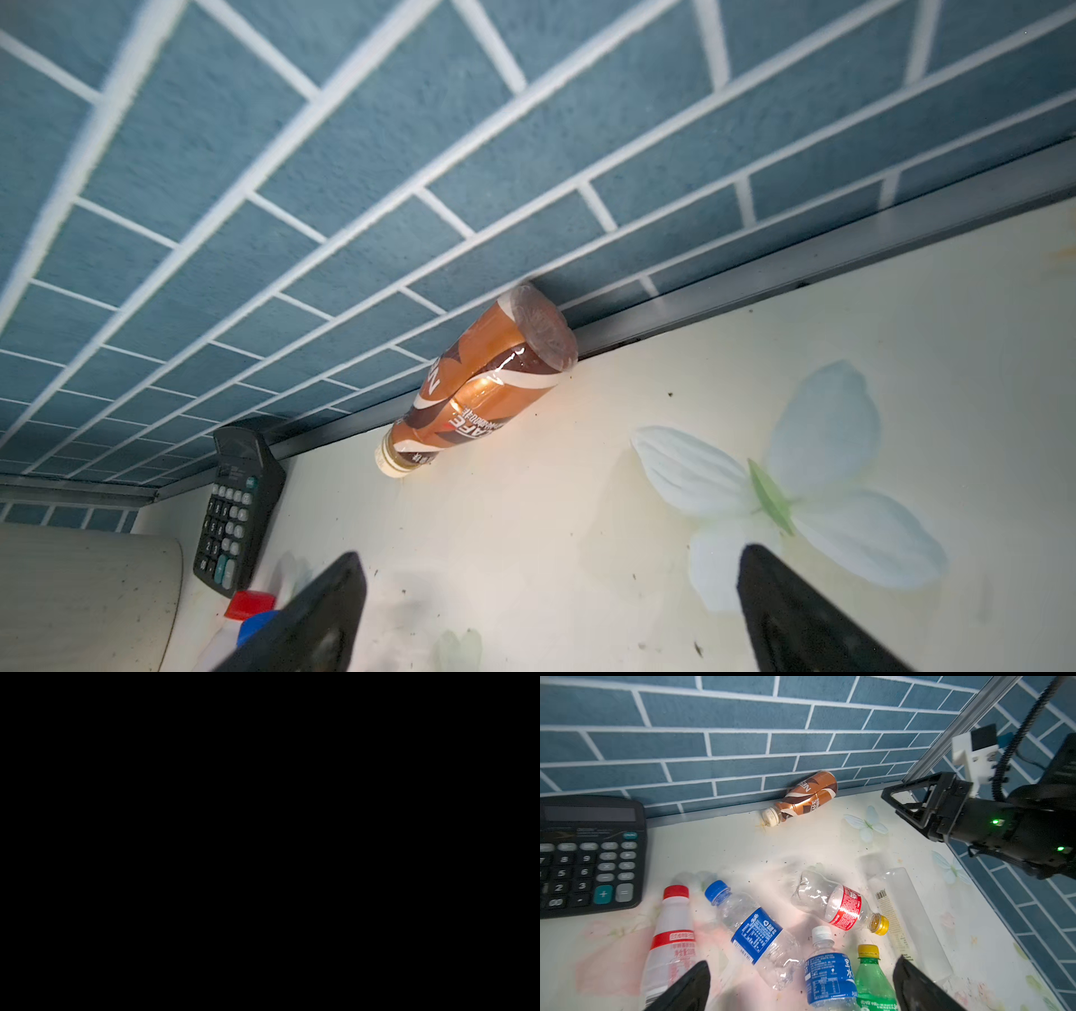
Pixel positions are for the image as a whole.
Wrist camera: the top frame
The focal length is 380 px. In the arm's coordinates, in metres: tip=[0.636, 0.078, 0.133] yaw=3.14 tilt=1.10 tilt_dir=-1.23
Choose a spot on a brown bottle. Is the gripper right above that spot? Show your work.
Brown bottle: pixel (484, 384)
Going straight down, the gripper lands at: (676, 576)
Offset right in the picture ≈ -0.073 m
Offset up in the picture ≈ 0.087 m
Picture right, in the arm's axes = (cos(yaw), sin(yaw)) = (cos(3.14), sin(3.14)) = (-1.000, 0.002)
Picture up, in the arm's axes = (-sin(yaw), cos(yaw)) = (-0.002, -1.000)
Move = offset right × picture right + offset up × picture up = -0.073 × (-1.000, 0.002) + 0.087 × (-0.002, -1.000) = (0.073, -0.087) m
Target = tip + move = (0.636, 0.078) + (0.073, -0.087) = (0.709, -0.009) m
Length of the move = √(0.073² + (-0.087)²) = 0.114 m
Lined up (within 0.02 m)? 0.114 ≥ 0.02, so no
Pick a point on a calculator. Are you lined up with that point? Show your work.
Calculator: pixel (238, 505)
Going straight down, the gripper lands at: (676, 576)
Offset right in the picture ≈ -0.425 m
Offset up in the picture ≈ 0.065 m
Picture right, in the arm's axes = (cos(yaw), sin(yaw)) = (cos(3.14), sin(3.14)) = (-1.000, 0.002)
Picture up, in the arm's axes = (-sin(yaw), cos(yaw)) = (-0.002, -1.000)
Move = offset right × picture right + offset up × picture up = -0.425 × (-1.000, 0.002) + 0.065 × (-0.002, -1.000) = (0.425, -0.066) m
Target = tip + move = (0.636, 0.078) + (0.425, -0.066) = (1.061, 0.012) m
Length of the move = √(0.425² + (-0.066)²) = 0.430 m
Lined up (within 0.02 m)? 0.430 ≥ 0.02, so no
